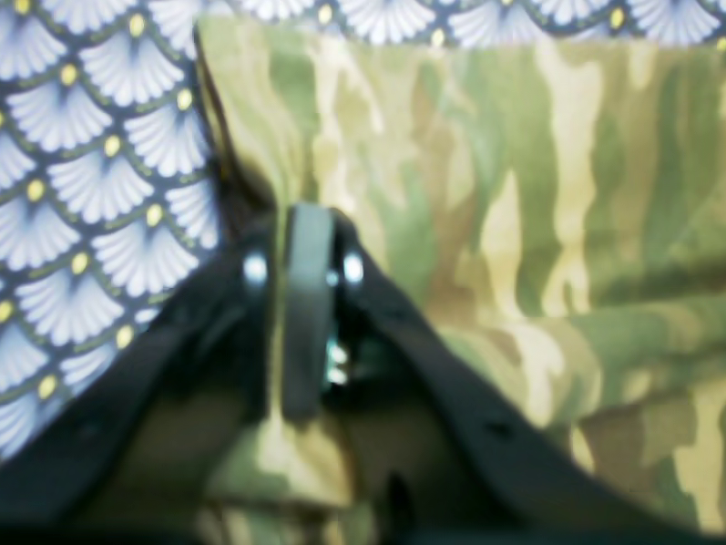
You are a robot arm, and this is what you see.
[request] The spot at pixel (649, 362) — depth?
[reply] 0.150 meters
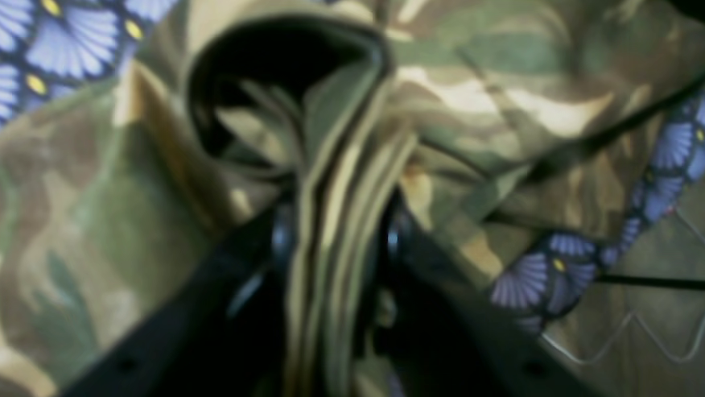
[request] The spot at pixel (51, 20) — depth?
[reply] 0.161 meters
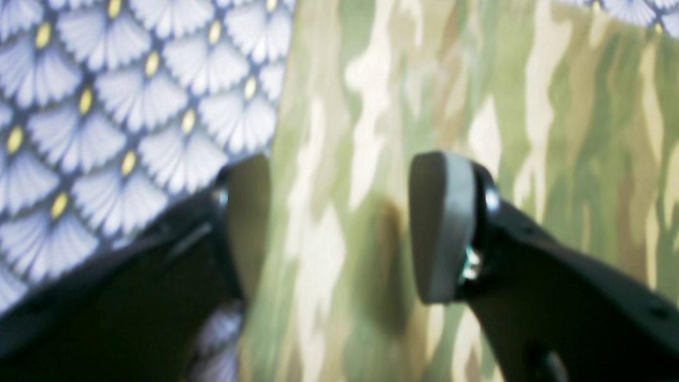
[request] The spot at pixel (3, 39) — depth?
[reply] 0.137 meters
